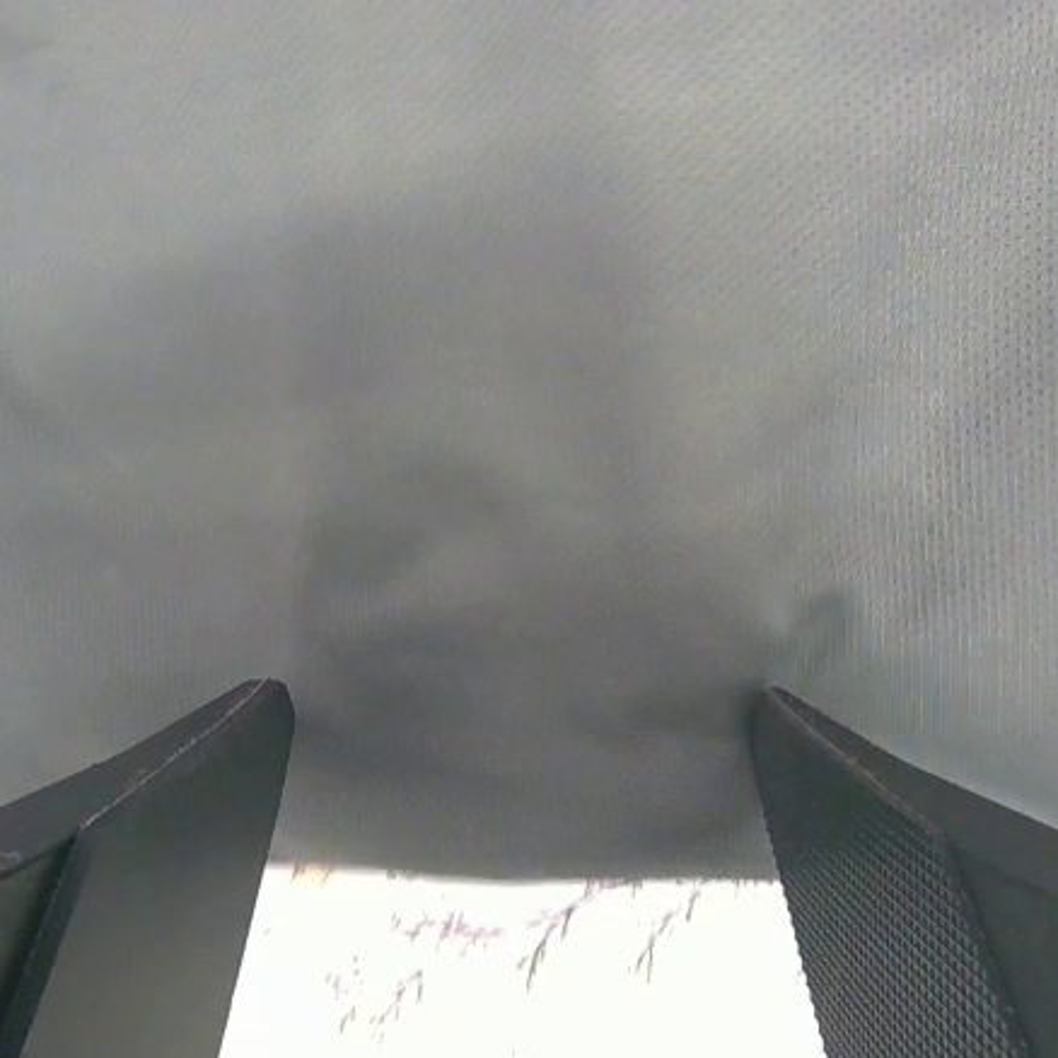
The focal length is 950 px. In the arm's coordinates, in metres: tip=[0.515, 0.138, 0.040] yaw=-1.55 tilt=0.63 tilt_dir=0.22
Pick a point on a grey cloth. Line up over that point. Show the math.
Grey cloth: pixel (532, 380)
Going straight down, the gripper lands at: (521, 684)
Gap right in the picture ≈ 0.002 m
Gap up in the picture ≈ 0.049 m
Picture right, in the arm's axes = (cos(yaw), sin(yaw)) = (cos(-1.55), sin(-1.55)) = (0.021, -1.000)
Picture up, in the arm's axes = (-sin(yaw), cos(yaw)) = (1.000, 0.021)
Move = gap right × picture right + gap up × picture up = 0.002 × (0.021, -1.000) + 0.049 × (1.000, 0.021) = (0.049, -0.001) m
New position = tip + move = (0.515, 0.138) + (0.049, -0.001) = (0.564, 0.137) m
Length of the move = √(0.049² + (-0.001)²) = 0.049 m
Already lined up (within 0.02 m)? 0.049 ≥ 0.02, so no
